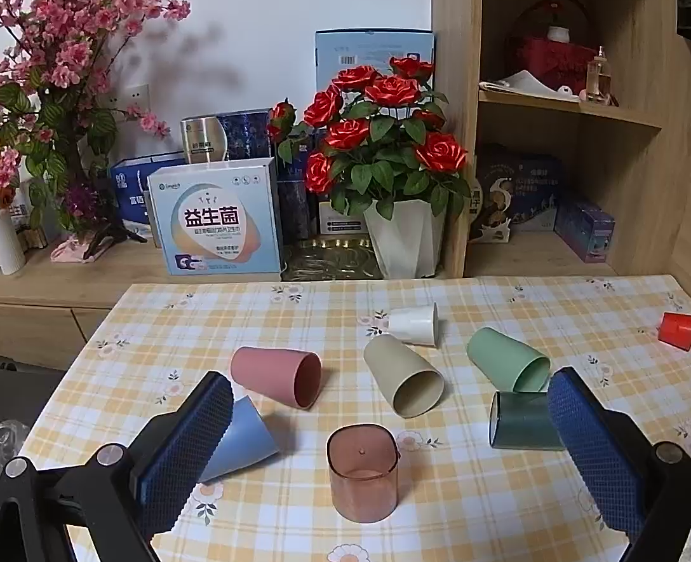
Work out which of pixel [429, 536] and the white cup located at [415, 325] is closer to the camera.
pixel [429, 536]

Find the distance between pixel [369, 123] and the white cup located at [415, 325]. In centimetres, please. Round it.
30

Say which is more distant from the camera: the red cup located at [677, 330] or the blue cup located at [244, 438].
red cup

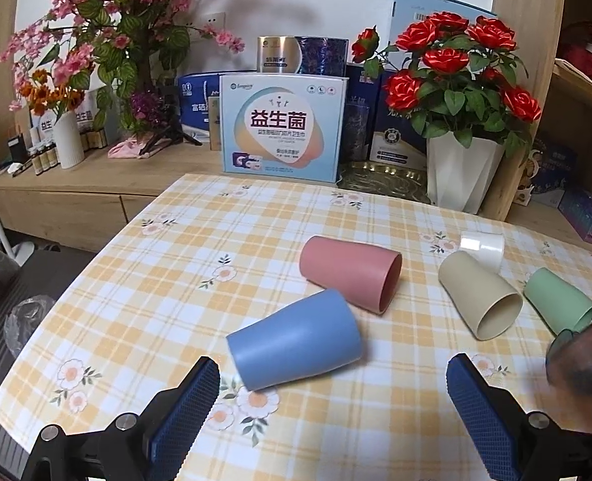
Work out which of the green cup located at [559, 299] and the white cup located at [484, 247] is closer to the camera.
green cup

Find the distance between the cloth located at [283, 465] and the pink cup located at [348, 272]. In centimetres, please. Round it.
20

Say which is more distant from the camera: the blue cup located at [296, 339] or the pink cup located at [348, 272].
pink cup

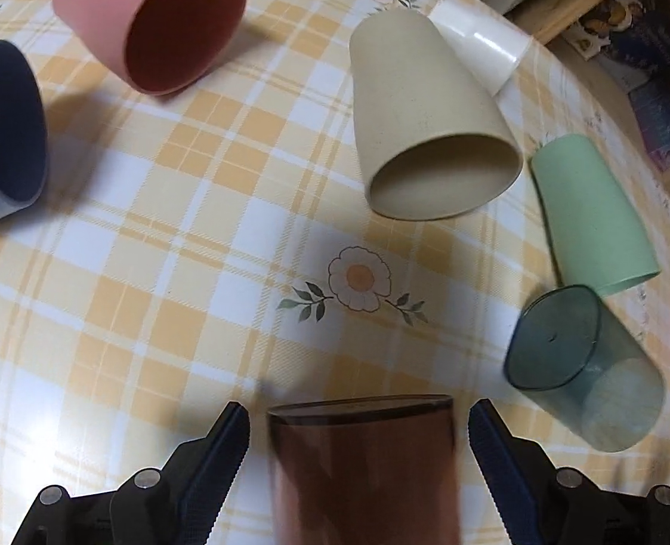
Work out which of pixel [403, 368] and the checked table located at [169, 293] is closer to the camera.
checked table located at [169, 293]

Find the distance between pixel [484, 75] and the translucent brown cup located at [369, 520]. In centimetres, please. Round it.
25

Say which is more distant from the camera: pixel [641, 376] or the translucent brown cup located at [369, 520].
pixel [641, 376]

